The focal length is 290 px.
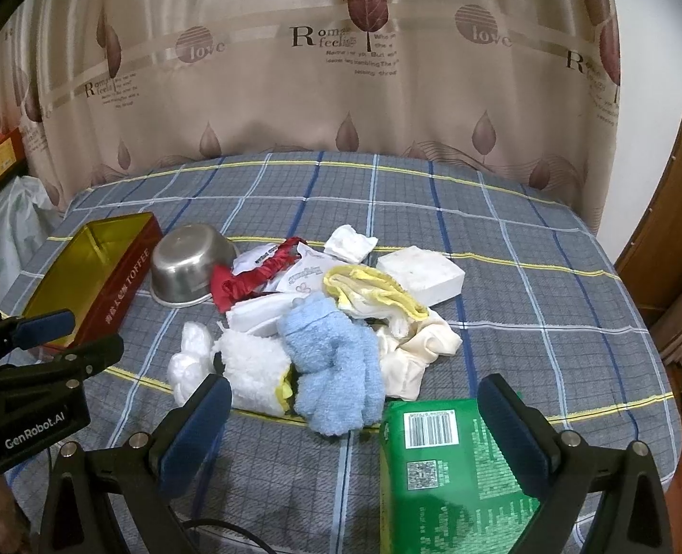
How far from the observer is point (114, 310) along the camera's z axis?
0.869 ft

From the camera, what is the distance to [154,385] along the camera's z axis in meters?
0.225

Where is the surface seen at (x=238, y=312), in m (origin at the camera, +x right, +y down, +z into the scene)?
(-0.084, 0.028, 0.229)

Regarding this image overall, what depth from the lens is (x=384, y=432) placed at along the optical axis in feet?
0.553

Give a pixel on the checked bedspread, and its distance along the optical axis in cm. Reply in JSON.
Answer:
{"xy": [523, 301], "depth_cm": 30.0}

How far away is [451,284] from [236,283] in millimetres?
209

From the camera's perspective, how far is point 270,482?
0.173m

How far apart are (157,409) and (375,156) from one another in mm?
521

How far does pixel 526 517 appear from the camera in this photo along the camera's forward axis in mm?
96

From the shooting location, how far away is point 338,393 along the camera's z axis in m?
0.186

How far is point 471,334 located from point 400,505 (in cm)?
19.2

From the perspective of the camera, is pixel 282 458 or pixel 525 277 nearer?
pixel 282 458

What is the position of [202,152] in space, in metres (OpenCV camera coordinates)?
(-0.298, -0.269, 0.541)

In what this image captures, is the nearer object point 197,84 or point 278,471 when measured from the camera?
point 278,471

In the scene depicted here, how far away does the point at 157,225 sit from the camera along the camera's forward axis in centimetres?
36.1

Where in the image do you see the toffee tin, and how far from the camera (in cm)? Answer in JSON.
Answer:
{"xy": [117, 272], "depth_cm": 27.4}

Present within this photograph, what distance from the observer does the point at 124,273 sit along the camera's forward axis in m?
0.286

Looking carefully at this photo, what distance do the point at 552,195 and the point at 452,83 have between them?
0.329 metres

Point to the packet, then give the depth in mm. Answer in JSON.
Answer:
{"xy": [452, 492], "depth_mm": 118}

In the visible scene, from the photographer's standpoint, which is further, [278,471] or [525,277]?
[525,277]
